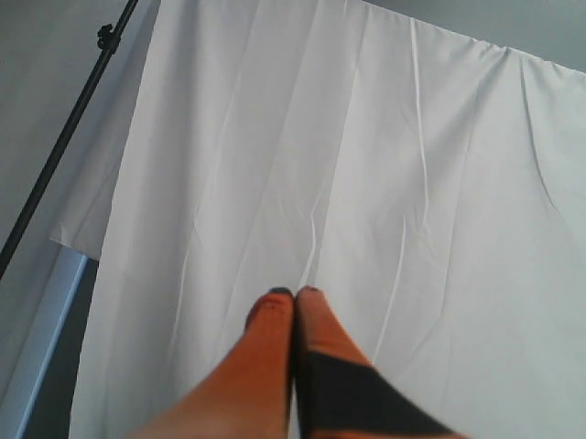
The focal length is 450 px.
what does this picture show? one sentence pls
A tall white curtain seen from below, with a dark slanted pole at the upper left and blurry orange and black gripper fingers at the bottom.

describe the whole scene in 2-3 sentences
The camera looks up at a white curtain hanging in loose folds across most of the view, with a plain grey surface above it at the upper right. A dark pole slants along the left side, and a pale bluish strip shows below it. Out-of-focus orange and black gripper fingers stick up at the bottom, holding nothing visible.

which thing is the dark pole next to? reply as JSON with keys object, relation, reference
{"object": "dark pole", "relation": "next to", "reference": "white curtain"}

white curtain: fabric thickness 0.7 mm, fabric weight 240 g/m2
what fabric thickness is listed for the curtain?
0.7 mm

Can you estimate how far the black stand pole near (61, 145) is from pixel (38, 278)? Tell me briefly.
Somewhere around 0.463 meters.

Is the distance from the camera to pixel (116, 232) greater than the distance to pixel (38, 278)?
no

